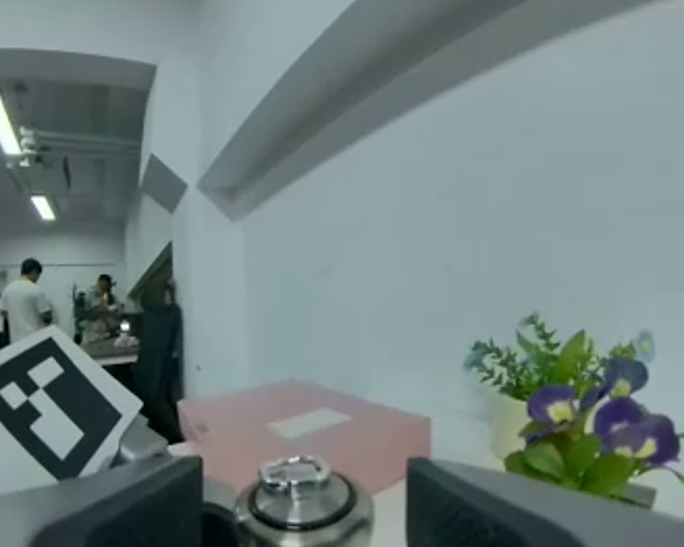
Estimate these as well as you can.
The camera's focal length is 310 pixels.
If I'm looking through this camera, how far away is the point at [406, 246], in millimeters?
Estimated at 606 mm.
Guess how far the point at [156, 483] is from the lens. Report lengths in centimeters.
I'd say 6.0 cm.
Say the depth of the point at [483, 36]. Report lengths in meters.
It's 0.464 m away.
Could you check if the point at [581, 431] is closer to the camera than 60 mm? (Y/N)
N.
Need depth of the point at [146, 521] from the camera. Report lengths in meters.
0.050 m.
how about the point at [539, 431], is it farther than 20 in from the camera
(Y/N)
N.
